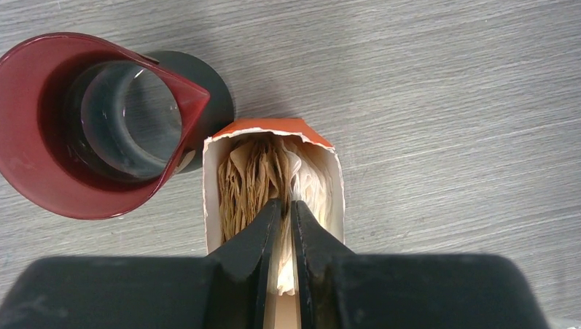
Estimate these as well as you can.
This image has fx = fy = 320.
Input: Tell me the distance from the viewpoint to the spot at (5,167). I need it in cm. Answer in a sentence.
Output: It's roughly 12.1 cm from the lens.
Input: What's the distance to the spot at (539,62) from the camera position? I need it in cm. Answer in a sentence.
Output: The depth is 25.7 cm.
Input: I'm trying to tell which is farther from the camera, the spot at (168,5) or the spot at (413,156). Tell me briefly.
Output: Farther: the spot at (413,156)
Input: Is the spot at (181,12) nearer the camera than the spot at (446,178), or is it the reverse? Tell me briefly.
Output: Should be the spot at (181,12).
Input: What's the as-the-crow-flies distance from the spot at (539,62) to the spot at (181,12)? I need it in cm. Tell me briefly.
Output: Straight line: 28.7 cm.
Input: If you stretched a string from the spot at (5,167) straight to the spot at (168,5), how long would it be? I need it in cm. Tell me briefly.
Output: About 16.3 cm, straight-line.
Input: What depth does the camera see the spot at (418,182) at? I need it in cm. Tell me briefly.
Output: About 27.2 cm.
